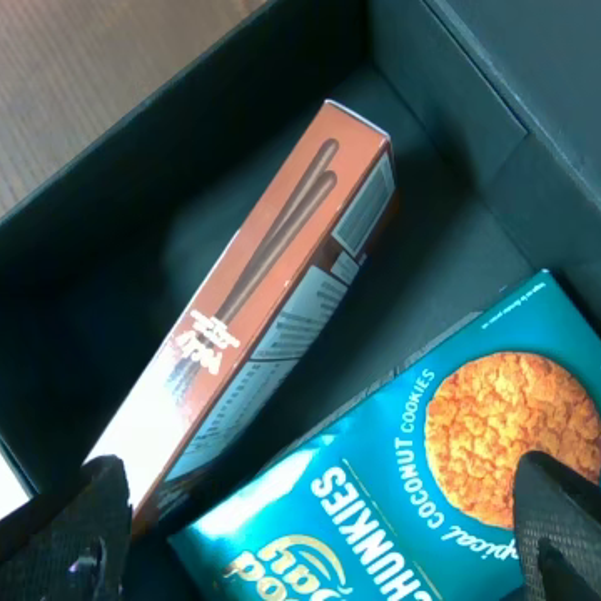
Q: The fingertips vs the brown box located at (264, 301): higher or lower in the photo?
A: In the photo, the fingertips appear lower than the brown box located at (264, 301).
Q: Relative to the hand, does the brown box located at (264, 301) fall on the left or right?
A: The brown box located at (264, 301) lies to the gripper's left.
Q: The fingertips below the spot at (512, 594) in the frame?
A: No.
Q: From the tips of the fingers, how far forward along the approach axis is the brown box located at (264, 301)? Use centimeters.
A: Moving straight along its axis, the tool tip reaches the level of the brown box located at (264, 301) after 7.7 cm.
